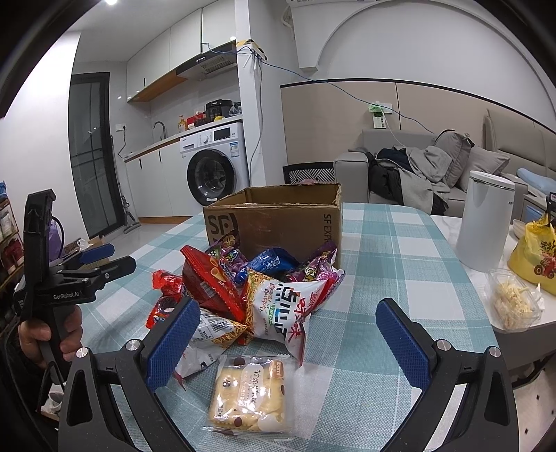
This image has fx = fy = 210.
Question: distance camera point x=415, y=194
Answer: Approximately 3.6 feet

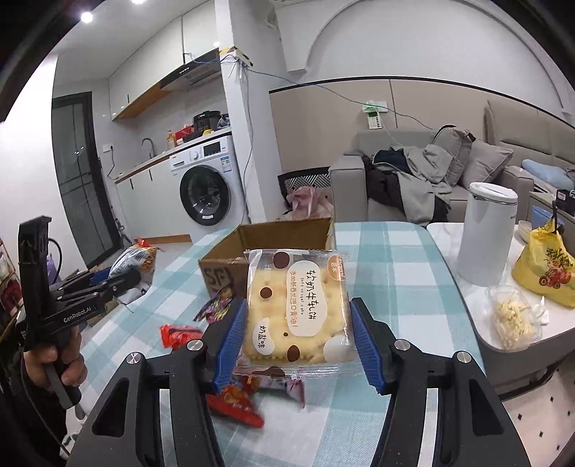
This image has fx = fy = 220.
Question: distance camera point x=333, y=188
Answer: Approximately 4.3 feet

